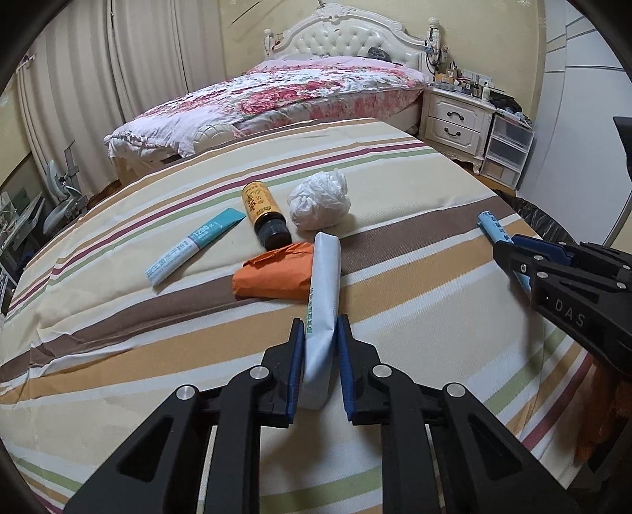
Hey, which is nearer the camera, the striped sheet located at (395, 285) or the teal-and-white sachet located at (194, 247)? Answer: Pretty sure it's the striped sheet.
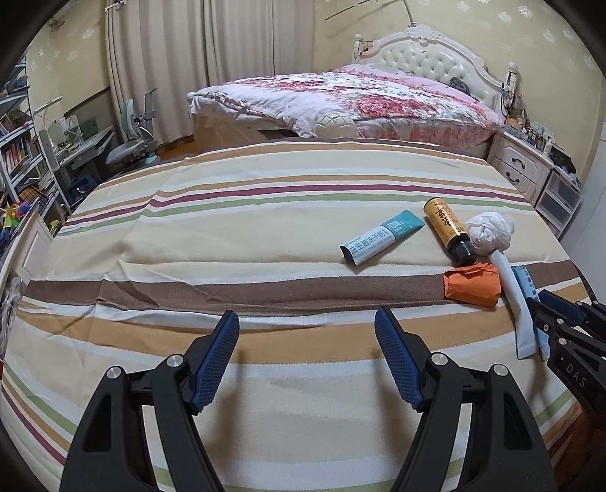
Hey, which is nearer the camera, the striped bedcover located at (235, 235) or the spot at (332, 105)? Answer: Pretty sure it's the striped bedcover located at (235, 235).
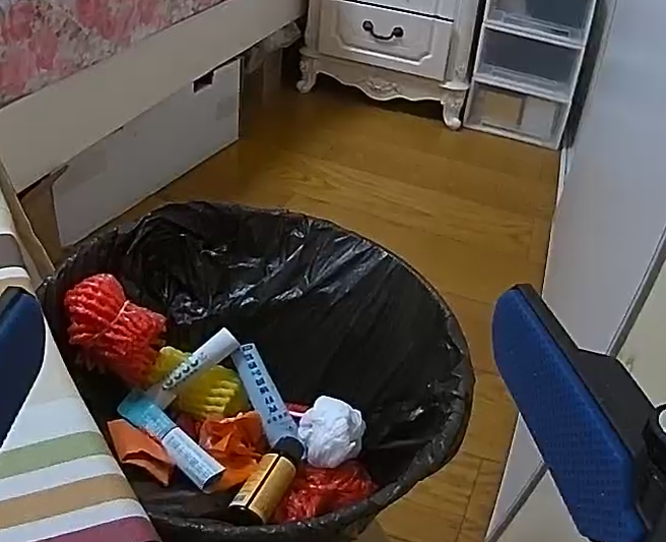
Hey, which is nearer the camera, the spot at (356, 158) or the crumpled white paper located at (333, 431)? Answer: Pretty sure it's the crumpled white paper located at (333, 431).
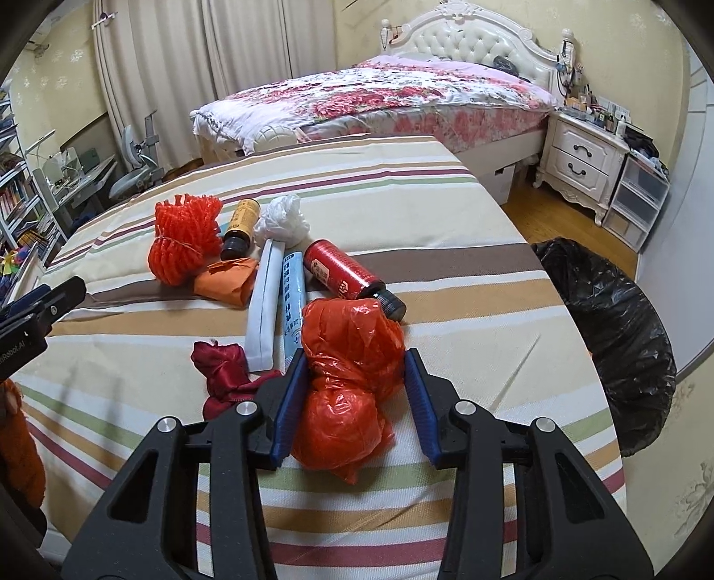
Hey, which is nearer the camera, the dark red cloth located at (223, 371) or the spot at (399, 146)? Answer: Pretty sure it's the dark red cloth located at (223, 371).
